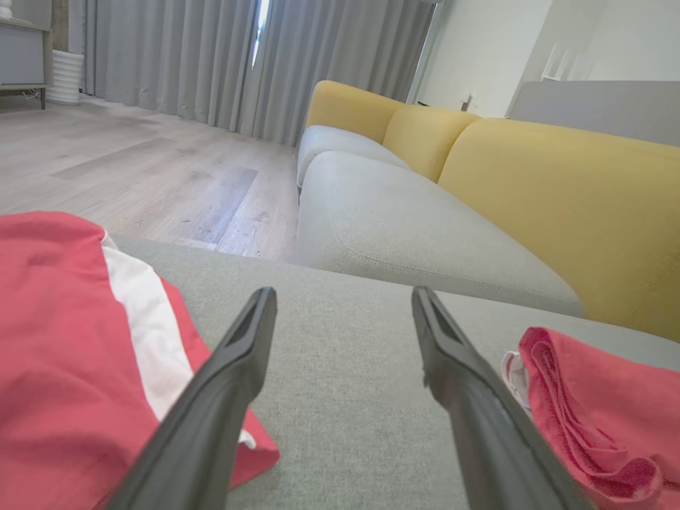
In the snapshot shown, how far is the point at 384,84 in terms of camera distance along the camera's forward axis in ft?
11.160

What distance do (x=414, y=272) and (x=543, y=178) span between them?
2.089ft

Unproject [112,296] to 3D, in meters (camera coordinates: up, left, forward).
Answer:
(-0.029, 0.158, 0.237)

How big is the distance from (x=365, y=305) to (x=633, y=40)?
6.242 ft

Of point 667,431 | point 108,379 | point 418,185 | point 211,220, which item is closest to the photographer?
point 108,379

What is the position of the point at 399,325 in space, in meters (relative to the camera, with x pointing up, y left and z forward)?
(-0.067, -0.056, 0.324)

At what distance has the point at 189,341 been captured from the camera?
0.749 feet

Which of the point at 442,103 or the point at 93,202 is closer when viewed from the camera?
the point at 93,202

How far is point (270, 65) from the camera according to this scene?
10.636 feet

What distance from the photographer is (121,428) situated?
0.135 m

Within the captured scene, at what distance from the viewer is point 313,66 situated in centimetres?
328.1

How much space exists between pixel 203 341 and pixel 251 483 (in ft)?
0.350

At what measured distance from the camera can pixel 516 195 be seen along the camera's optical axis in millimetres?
1071

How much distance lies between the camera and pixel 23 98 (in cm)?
235.7

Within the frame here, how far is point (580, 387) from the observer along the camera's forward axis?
8.62 inches

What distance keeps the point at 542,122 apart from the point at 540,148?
621 mm

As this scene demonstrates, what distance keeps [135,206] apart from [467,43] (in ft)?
7.647

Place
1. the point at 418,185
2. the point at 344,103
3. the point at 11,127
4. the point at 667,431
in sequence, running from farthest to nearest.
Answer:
1. the point at 344,103
2. the point at 11,127
3. the point at 418,185
4. the point at 667,431

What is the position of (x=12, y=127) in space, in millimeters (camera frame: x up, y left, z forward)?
(661, 1695, 1744)

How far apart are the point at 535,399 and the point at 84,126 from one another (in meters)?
2.722

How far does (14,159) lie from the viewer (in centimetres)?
139.0

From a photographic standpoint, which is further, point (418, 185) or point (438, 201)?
point (418, 185)

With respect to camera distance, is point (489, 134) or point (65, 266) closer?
point (65, 266)
